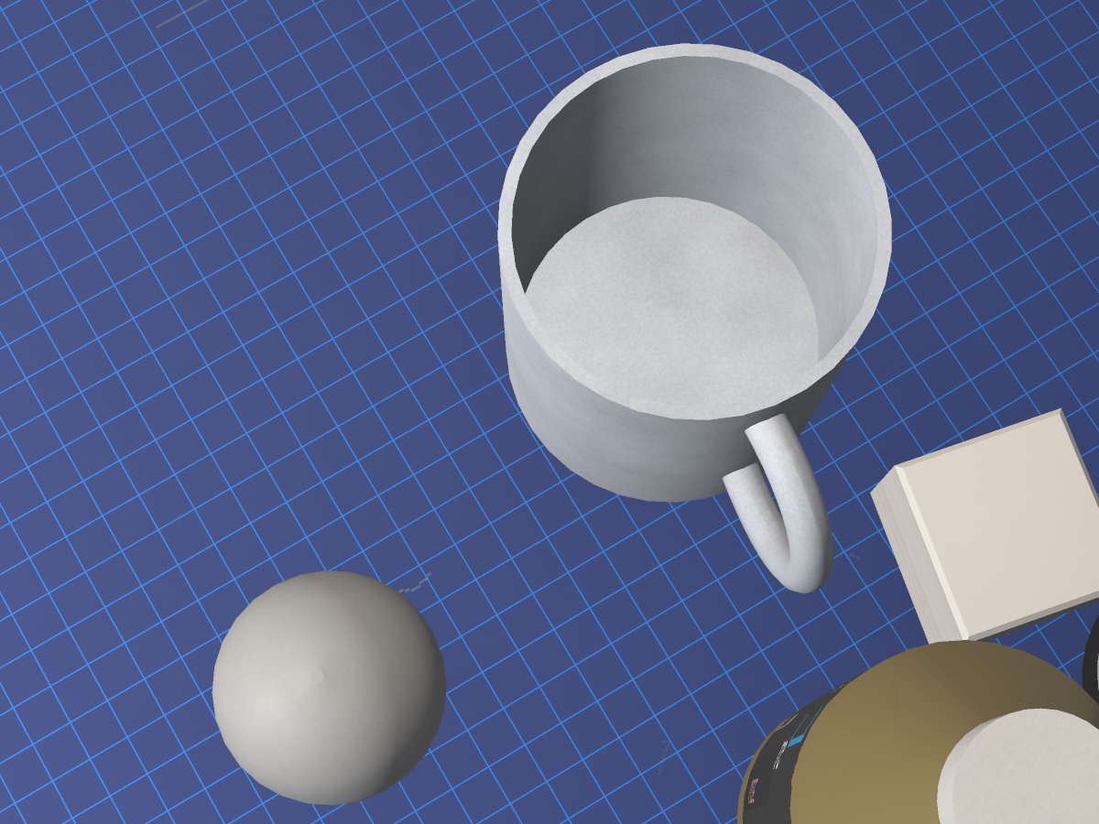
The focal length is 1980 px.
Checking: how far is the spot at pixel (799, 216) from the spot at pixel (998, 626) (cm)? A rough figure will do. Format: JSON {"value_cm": 11}
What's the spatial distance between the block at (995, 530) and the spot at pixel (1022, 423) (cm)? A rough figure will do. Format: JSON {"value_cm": 3}
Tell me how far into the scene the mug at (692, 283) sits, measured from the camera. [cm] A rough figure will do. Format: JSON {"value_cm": 53}
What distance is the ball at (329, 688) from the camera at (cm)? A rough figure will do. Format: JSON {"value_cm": 46}
